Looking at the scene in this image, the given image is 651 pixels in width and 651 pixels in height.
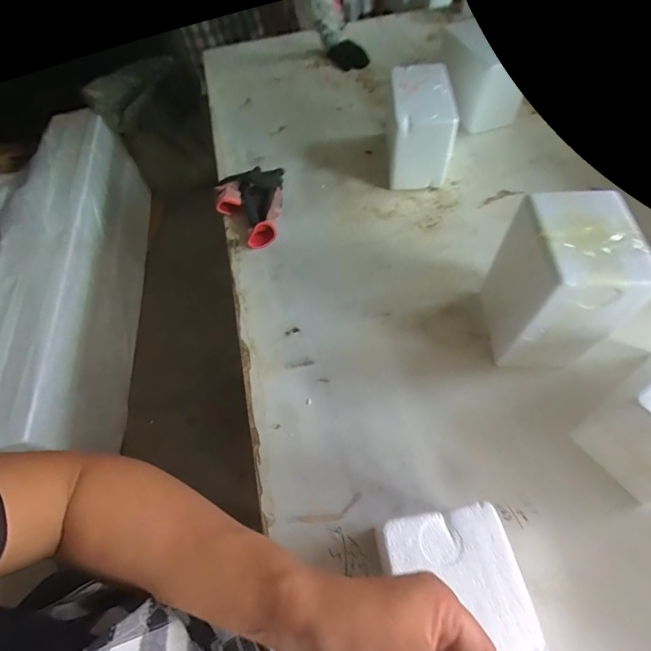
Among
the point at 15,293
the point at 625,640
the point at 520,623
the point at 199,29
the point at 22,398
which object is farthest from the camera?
the point at 199,29

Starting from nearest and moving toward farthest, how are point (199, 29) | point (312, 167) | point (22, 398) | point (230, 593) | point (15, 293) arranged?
point (230, 593), point (312, 167), point (15, 293), point (22, 398), point (199, 29)

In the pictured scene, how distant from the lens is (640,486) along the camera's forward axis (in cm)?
45.7

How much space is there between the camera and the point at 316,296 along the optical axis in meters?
0.667

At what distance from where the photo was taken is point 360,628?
0.186m

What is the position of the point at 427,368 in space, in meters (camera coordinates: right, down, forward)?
(0.165, 0.069, 0.599)

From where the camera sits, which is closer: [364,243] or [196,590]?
[196,590]

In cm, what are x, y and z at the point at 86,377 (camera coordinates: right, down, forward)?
(-73.9, 16.2, 114.3)

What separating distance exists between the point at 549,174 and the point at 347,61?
0.645 meters

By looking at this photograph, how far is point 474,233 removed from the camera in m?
0.729

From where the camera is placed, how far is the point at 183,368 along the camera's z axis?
154.5 centimetres

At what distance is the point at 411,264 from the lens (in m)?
0.691

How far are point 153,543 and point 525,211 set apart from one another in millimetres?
524

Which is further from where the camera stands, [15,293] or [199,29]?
[199,29]

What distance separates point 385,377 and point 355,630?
425 mm

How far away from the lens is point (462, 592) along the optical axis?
0.329m

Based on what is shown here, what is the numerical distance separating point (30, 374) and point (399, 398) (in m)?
1.047

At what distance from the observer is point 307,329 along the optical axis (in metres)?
0.641

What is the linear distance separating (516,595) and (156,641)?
0.291 metres

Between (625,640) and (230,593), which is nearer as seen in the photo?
(230,593)

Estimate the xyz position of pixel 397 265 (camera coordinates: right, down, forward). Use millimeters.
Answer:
(135, -112, 689)

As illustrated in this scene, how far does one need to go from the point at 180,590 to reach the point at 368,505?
1.087ft

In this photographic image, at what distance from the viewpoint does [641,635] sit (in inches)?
17.19
